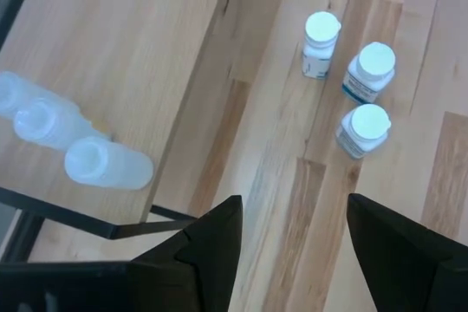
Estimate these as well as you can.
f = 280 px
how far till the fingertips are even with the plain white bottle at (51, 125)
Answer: 90 millimeters
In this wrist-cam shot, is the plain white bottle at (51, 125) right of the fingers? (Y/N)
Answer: N
